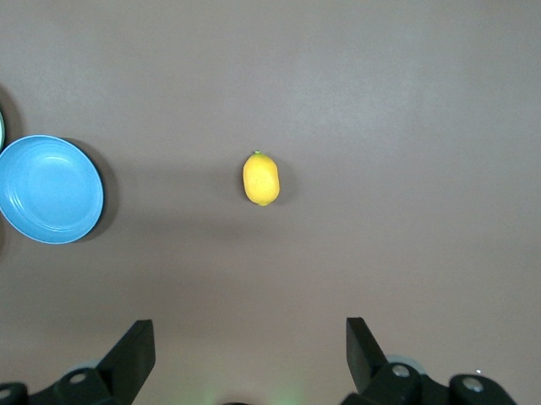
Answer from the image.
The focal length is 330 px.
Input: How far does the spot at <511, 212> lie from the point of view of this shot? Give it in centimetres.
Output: 58.5 centimetres
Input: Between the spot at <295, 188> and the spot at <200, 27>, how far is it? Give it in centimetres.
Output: 31.4 centimetres
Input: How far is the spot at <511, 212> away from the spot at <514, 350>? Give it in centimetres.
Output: 28.6 centimetres
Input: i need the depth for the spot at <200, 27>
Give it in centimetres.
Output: 53.8 centimetres
